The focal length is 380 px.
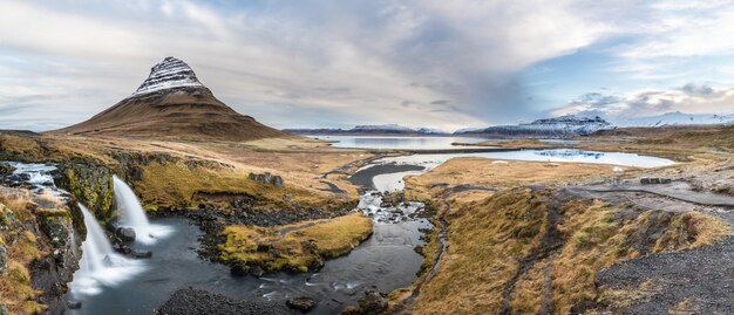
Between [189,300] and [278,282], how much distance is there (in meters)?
7.86

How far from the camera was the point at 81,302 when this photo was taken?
2908 centimetres

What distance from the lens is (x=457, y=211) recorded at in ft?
194

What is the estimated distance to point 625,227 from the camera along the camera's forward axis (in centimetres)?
2833

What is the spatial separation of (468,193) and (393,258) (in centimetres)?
3267

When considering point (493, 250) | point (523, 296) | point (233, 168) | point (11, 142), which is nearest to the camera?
point (523, 296)

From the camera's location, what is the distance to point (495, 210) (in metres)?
48.5

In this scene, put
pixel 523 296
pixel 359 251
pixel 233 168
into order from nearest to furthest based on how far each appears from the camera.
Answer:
pixel 523 296 < pixel 359 251 < pixel 233 168

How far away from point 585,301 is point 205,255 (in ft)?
119

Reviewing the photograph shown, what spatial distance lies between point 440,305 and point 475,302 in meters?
3.11

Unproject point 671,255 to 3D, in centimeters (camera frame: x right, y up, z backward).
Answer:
(1760, -570, -2172)

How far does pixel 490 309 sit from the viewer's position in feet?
86.3

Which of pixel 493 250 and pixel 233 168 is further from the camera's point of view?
pixel 233 168

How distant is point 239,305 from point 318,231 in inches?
753

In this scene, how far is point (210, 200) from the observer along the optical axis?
6312cm

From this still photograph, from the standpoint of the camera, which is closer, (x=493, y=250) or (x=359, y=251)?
(x=493, y=250)

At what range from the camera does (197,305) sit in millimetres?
30484

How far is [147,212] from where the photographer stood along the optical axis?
55.2 meters

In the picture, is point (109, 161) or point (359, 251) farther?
point (109, 161)

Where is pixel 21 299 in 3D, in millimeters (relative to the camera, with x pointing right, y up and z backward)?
(-20733, -8518, -22547)

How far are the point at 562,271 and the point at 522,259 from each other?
5953mm

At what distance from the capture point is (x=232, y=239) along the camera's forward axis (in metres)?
45.3

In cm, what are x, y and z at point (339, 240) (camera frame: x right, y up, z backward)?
(-343, -1037, -4678)
